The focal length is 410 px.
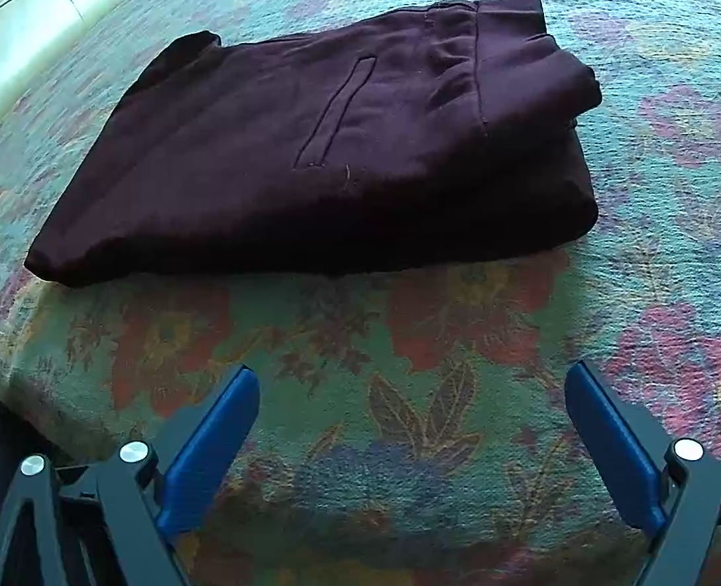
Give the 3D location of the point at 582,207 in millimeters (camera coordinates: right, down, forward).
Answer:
(82, -31, 134)

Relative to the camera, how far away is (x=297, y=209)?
0.14 metres

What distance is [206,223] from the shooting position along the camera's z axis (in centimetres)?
15.4

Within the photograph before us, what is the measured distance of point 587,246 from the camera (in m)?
0.15

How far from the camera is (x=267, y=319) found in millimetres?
171

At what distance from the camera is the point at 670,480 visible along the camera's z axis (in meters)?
0.06

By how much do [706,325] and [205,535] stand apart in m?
0.21

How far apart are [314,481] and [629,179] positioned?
18.6cm

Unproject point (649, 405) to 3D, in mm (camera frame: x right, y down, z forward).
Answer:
(97, 42, 112)

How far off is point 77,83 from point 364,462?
74.6 centimetres

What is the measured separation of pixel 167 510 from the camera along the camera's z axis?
6.5cm

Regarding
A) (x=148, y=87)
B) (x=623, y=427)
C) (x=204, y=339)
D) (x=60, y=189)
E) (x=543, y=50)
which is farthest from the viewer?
(x=60, y=189)

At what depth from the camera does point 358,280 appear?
16.9 centimetres

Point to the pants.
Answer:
(333, 144)

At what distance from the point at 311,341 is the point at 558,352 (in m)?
0.09

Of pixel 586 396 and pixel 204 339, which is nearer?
pixel 586 396

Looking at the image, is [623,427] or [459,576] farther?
[459,576]

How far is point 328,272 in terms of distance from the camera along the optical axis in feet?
0.57
